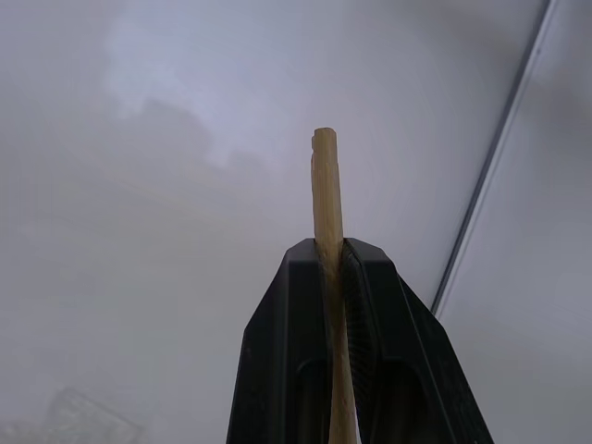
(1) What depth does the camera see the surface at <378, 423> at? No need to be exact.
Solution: 0.07 meters
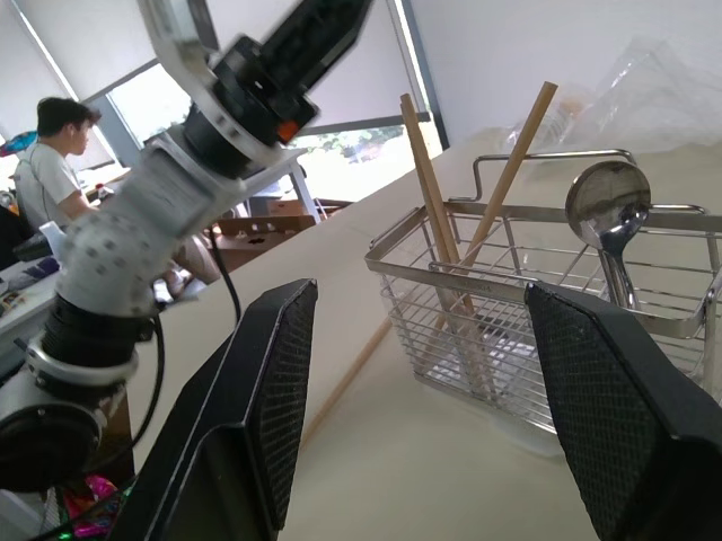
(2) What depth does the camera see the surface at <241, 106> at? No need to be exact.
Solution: 0.23 meters
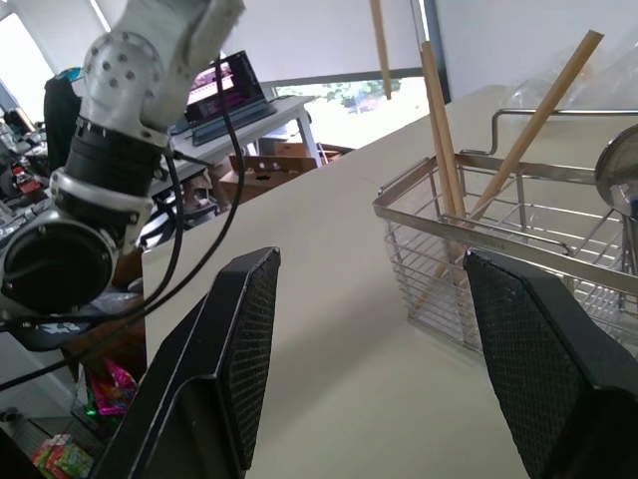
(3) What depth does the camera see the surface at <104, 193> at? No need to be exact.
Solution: 0.27 meters
